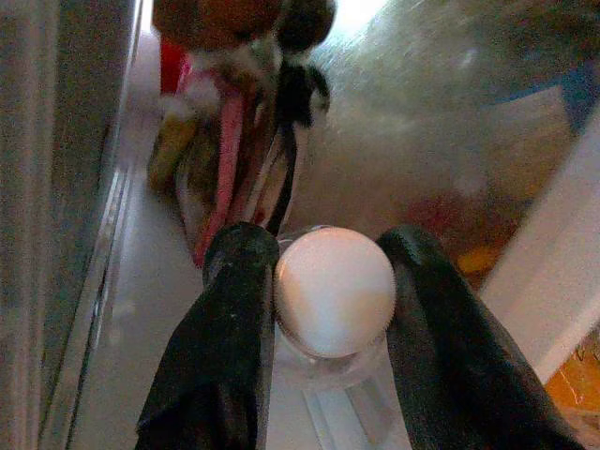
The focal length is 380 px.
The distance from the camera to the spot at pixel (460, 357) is 6.1 centimeters.
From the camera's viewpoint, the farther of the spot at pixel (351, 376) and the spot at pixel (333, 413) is the spot at pixel (333, 413).
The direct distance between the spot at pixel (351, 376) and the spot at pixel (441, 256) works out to 4.1 centimeters.
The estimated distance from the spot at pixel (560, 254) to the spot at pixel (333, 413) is 15.7 centimeters.
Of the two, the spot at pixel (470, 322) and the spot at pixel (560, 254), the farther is the spot at pixel (560, 254).
